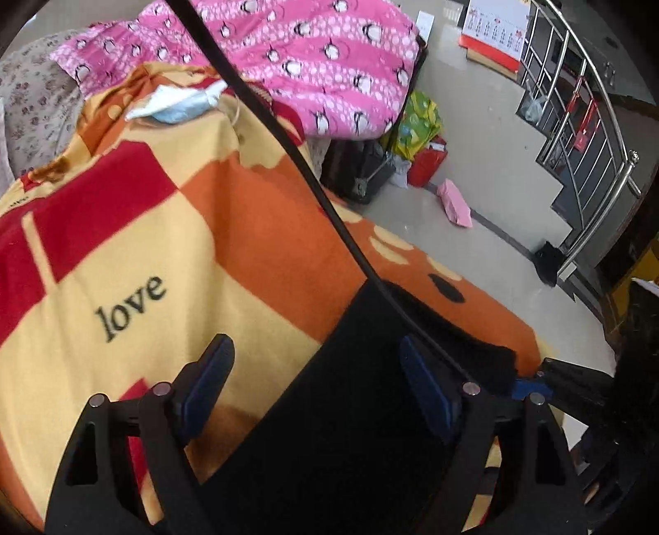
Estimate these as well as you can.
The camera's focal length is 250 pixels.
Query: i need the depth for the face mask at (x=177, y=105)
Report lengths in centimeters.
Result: About 22.7 centimeters.
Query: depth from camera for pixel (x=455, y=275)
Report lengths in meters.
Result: 0.200 meters, roughly.
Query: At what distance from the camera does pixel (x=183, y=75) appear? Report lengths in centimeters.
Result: 37.7 centimeters or so.
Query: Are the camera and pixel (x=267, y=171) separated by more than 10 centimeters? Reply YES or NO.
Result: YES
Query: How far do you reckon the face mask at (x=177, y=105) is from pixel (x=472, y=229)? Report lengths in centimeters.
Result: That's roughly 152.1 centimeters.
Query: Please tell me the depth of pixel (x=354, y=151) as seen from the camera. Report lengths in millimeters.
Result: It's about 855 millimeters away.
